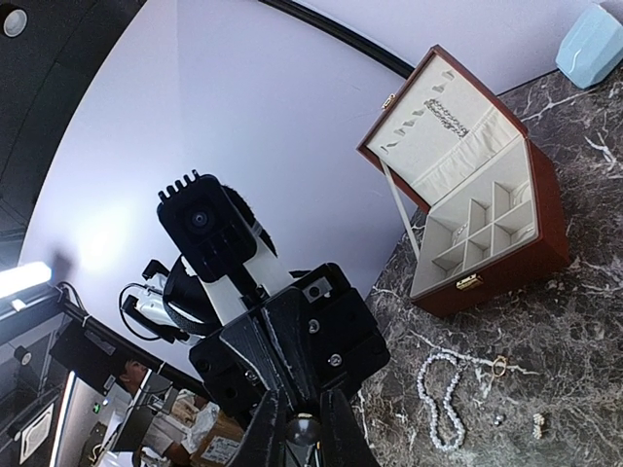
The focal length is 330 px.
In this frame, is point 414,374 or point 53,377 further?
point 53,377

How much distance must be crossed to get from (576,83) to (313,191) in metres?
0.608

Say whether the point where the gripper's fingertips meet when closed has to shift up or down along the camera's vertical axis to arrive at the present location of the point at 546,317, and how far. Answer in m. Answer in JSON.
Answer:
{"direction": "down", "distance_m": 0.034}

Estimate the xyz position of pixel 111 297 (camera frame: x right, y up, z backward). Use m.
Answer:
(-0.513, -0.169, -0.785)

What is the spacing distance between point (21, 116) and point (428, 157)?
9.159ft

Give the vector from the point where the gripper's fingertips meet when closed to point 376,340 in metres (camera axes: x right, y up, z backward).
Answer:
(0.041, -0.008, -0.085)

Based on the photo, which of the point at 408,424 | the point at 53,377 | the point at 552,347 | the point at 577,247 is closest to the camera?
the point at 552,347

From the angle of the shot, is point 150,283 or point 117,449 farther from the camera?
point 117,449

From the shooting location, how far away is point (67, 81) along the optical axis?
199.4cm

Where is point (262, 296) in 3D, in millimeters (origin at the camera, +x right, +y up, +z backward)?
(-23, -36, -190)

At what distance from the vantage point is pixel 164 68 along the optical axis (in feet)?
2.466

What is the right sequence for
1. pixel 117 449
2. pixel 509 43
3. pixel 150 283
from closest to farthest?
pixel 150 283 < pixel 509 43 < pixel 117 449

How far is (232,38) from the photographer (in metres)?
0.760

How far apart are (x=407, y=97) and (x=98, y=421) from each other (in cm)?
632.7

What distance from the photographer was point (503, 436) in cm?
24.1

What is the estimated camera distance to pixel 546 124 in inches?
15.97

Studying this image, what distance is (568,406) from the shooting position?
0.639 feet

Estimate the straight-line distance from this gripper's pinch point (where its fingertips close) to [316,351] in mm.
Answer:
72

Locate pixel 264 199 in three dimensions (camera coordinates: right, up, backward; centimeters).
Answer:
(-9.2, 8.3, -79.6)

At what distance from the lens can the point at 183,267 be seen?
0.813ft

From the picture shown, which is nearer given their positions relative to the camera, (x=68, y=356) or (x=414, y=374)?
(x=414, y=374)

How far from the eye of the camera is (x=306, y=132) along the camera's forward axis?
79.3cm

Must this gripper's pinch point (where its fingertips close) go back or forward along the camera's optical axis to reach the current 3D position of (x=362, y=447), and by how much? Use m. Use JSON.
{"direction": "back", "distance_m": 0.031}

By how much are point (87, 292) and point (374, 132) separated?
823mm

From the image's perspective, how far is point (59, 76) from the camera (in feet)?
6.224

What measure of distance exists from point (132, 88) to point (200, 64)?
0.629 ft

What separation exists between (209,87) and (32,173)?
8.159 ft
